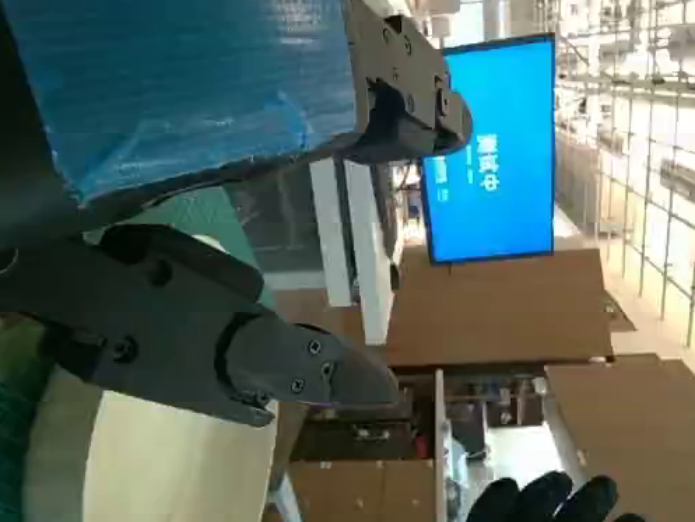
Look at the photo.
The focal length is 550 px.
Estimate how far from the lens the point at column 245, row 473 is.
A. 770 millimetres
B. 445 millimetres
B. 445 millimetres

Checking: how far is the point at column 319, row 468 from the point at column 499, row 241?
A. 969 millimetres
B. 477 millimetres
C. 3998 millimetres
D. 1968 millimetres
D. 1968 millimetres

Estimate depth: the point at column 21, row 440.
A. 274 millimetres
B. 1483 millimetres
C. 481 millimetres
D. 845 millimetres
A. 274 millimetres

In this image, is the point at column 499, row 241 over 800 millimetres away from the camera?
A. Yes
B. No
A. Yes

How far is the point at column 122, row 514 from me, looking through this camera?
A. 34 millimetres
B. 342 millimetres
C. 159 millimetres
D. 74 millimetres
B. 342 millimetres

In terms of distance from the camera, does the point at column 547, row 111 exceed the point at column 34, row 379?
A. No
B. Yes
B. Yes

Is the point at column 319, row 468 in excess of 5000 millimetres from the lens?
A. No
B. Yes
A. No

